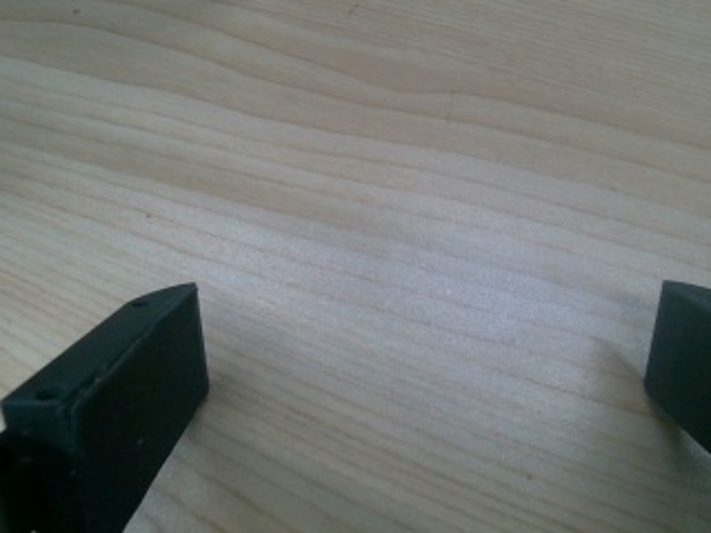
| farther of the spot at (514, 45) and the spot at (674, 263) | the spot at (514, 45) |
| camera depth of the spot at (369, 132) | 15.3 centimeters |
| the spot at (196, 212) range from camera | 14.4 centimeters |
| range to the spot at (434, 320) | 12.5 centimeters |
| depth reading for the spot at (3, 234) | 14.9 centimeters |
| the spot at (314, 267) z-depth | 13.4 centimeters |
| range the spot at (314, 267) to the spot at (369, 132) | 5.0 centimeters |
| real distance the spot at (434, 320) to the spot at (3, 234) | 13.1 centimeters |
